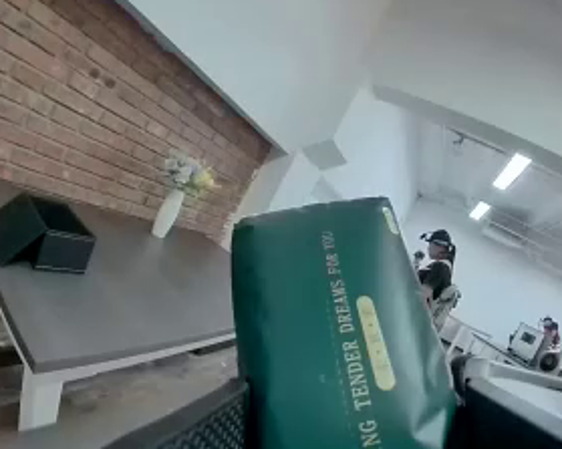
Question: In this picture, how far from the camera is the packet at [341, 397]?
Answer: about 0.09 meters

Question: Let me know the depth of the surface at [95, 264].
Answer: about 0.75 meters

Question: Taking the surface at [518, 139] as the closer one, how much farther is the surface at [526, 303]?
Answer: about 3.13 meters

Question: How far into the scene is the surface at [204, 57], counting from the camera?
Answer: about 1.10 meters

